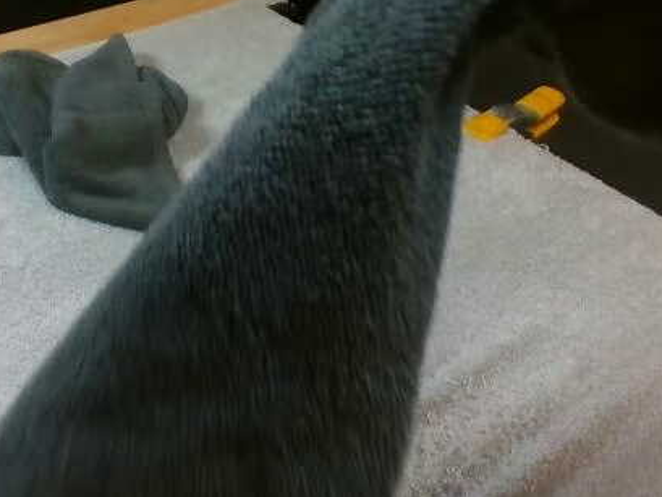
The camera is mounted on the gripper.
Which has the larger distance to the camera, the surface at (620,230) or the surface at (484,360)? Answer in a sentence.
That would be the surface at (620,230).
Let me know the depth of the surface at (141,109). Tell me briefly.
Maybe 0.649 m.
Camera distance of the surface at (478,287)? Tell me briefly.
Approximately 0.637 m.
